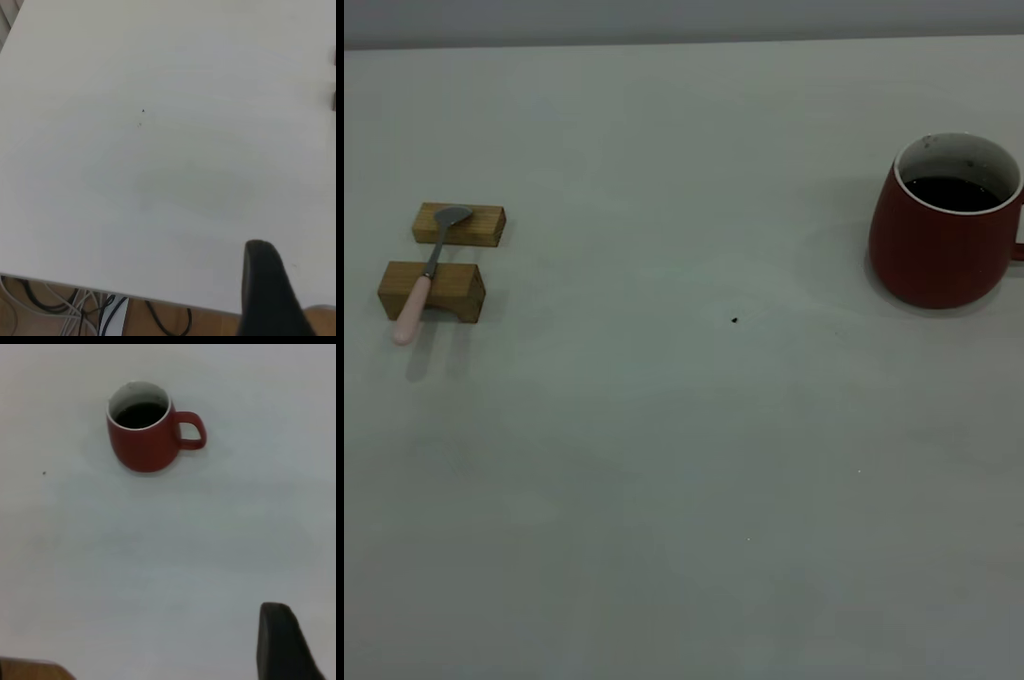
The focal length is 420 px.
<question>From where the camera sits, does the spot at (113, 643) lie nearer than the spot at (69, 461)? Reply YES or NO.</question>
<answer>YES</answer>
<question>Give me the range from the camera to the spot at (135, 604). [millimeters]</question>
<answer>481 mm</answer>
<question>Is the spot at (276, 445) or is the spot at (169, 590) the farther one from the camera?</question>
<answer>the spot at (276, 445)</answer>
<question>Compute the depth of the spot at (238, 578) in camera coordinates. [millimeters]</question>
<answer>489 mm</answer>
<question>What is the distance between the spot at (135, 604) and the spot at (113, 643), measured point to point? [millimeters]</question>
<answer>48 mm</answer>
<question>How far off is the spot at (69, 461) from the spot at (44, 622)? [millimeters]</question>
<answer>219 mm</answer>
